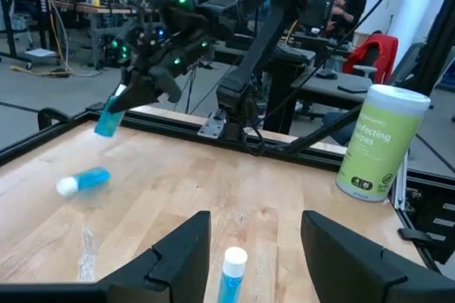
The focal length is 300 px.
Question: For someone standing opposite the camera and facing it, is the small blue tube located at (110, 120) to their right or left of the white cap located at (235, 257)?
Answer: right

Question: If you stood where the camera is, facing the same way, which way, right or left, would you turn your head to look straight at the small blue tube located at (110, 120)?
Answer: left

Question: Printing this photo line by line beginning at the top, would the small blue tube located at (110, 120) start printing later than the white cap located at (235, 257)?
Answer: no

